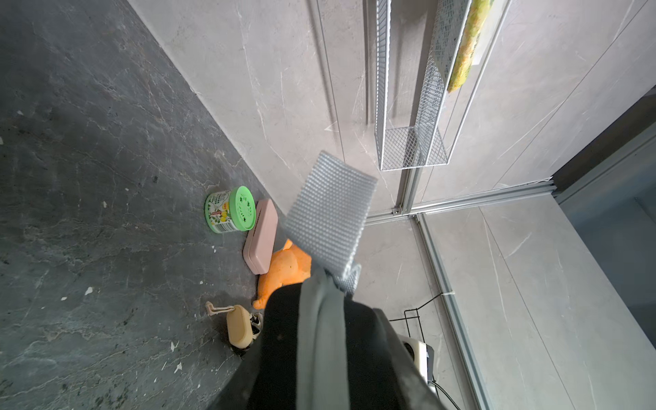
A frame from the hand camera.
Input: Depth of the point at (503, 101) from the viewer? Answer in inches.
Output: 19.7 in
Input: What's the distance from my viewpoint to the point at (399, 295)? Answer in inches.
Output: 29.8 in
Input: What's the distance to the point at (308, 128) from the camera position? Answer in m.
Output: 0.498 m
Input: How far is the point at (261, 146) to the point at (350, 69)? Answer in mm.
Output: 243 mm
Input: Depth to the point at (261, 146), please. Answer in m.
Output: 0.519 m
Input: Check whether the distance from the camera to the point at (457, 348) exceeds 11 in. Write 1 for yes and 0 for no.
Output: 1
